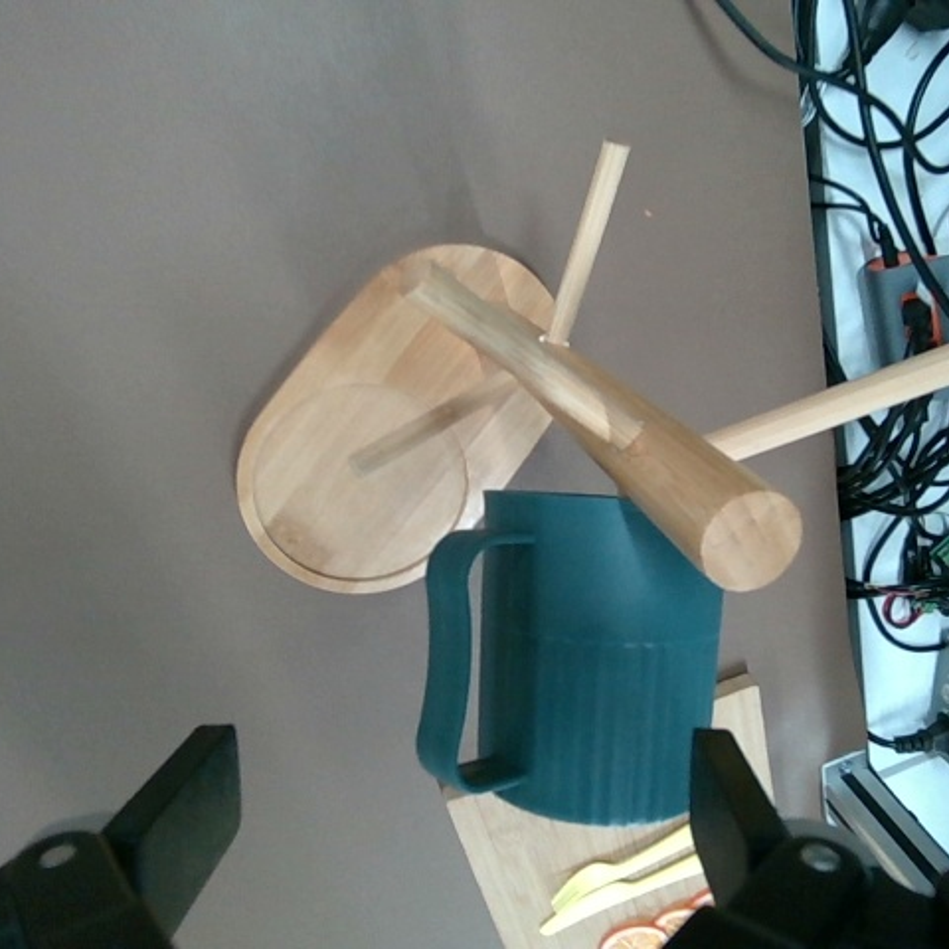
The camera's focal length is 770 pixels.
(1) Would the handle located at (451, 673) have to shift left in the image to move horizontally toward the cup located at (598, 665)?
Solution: no
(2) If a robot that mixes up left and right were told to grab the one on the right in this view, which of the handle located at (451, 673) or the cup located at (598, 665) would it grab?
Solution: the handle
